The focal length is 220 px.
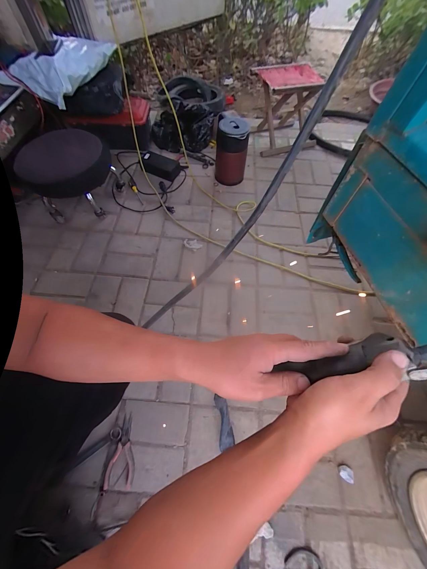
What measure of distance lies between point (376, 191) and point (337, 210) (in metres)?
0.09

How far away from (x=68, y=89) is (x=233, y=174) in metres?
0.69

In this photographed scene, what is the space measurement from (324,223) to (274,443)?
1.595 feet

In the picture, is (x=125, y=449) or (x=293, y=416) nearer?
(x=293, y=416)

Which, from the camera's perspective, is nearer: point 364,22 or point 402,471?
point 364,22

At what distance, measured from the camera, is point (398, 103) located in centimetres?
29.5

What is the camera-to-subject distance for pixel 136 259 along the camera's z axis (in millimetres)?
859

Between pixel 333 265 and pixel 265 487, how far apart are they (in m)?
0.84

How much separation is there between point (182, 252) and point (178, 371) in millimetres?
694

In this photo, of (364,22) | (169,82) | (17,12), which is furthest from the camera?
(169,82)

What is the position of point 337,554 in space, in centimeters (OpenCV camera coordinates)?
(28.0, 61.1, 50.5)

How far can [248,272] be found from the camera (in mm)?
844

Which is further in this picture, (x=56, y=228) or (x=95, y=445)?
(x=56, y=228)

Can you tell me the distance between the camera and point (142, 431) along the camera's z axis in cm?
60.2

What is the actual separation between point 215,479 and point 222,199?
1.03m

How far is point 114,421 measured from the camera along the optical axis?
2.025 feet

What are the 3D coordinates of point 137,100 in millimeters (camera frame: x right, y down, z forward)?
(-374, -904, 1095)

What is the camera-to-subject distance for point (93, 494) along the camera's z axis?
537mm

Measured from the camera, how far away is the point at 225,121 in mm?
917

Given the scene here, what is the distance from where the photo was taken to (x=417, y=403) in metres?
0.61

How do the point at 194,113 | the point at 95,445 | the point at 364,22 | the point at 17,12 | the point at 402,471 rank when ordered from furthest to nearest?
1. the point at 194,113
2. the point at 17,12
3. the point at 95,445
4. the point at 402,471
5. the point at 364,22

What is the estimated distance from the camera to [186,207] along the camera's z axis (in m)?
1.01

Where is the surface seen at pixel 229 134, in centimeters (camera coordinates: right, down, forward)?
(6.6, -60.5, 90.0)
